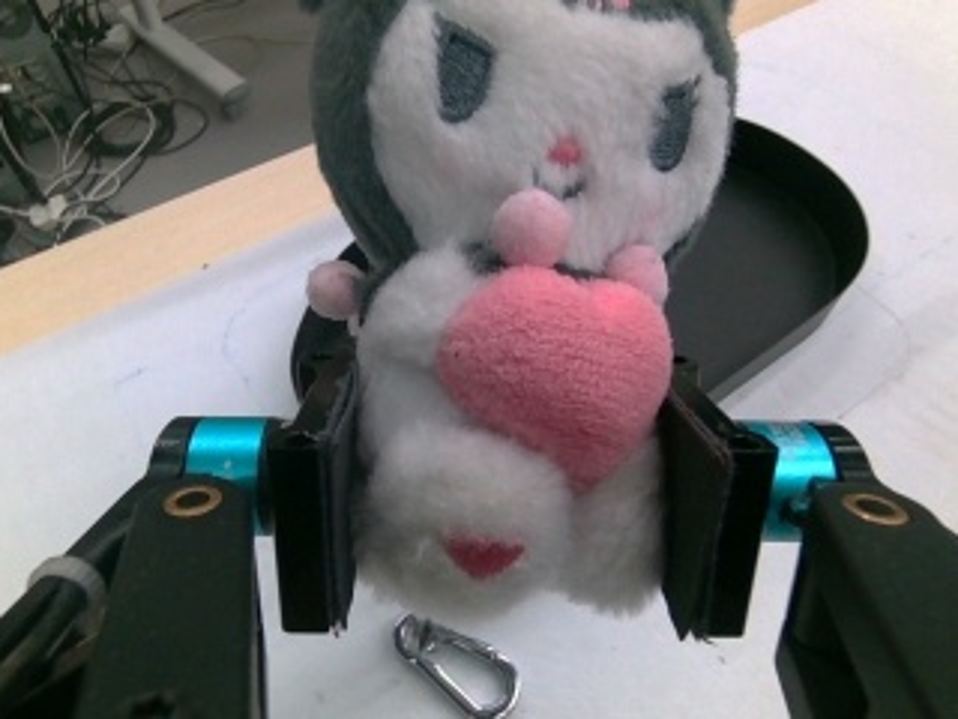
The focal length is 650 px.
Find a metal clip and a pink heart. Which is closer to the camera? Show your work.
Metal clip: at (420, 636), depth ≈ 23.4 cm
Pink heart: at (552, 355), depth ≈ 6.0 cm
Compare the depths: 6.0 < 23.4
Closer: pink heart
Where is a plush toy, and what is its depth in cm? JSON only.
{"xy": [522, 118], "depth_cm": 6.6}
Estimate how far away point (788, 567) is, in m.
0.25
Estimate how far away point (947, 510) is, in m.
0.26
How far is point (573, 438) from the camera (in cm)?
6.3
